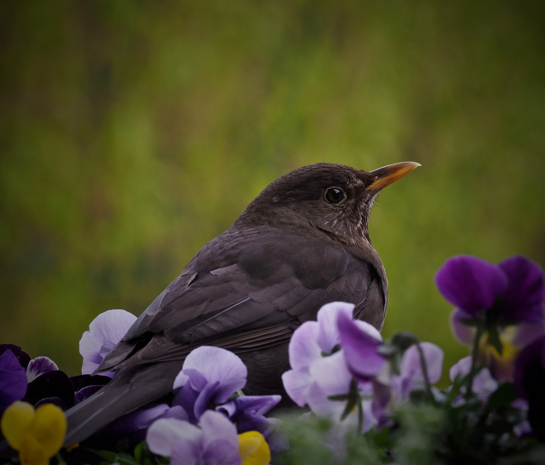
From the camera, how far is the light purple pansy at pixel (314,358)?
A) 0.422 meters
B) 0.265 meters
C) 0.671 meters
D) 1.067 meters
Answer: B)
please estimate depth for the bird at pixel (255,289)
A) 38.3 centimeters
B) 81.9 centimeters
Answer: A)
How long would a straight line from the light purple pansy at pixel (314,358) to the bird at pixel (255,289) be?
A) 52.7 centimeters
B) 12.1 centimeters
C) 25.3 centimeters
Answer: B)
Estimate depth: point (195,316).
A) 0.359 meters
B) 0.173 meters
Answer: A)
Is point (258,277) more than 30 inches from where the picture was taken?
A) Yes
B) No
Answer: B)
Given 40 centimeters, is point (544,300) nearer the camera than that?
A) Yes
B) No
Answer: A)
